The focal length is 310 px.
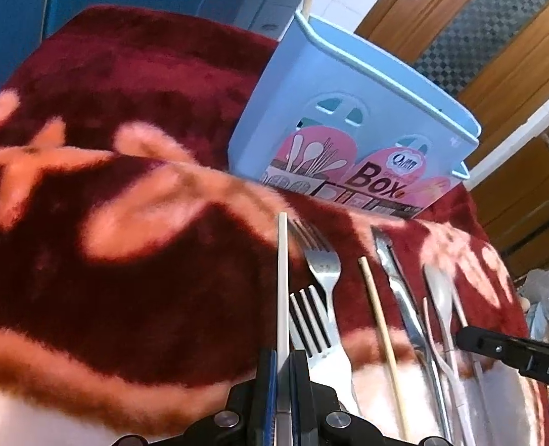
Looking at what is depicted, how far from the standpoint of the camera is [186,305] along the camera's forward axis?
13.5 centimetres

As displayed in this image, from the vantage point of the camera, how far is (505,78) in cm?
103.5

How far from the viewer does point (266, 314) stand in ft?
0.490

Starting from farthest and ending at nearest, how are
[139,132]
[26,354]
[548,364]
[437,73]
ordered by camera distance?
[437,73], [139,132], [548,364], [26,354]

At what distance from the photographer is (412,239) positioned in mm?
252

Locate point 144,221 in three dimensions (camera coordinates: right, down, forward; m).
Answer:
(-0.066, -0.002, 0.151)

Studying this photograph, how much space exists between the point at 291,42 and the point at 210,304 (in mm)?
149

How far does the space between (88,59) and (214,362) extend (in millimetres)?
273

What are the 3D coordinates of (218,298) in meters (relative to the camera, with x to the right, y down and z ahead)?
(-0.027, 0.035, 0.144)

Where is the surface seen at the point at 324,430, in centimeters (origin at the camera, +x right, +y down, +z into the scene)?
(1.3, 5.5, 6.9)

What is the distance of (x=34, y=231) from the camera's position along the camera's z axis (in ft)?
0.393

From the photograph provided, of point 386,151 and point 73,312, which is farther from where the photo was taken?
point 386,151

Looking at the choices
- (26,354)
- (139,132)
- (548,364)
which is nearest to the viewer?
(26,354)

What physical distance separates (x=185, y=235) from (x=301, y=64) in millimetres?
107

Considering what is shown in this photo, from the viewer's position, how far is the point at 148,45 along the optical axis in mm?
271

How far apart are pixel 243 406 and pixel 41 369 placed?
86mm

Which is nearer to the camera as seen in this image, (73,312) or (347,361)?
(73,312)

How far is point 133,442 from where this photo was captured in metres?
0.058

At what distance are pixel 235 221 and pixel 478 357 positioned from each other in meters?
0.224

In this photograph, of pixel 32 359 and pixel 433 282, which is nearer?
pixel 32 359

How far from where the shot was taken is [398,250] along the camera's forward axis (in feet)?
0.762

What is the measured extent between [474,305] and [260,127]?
24.5cm

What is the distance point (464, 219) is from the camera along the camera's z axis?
1.195 ft
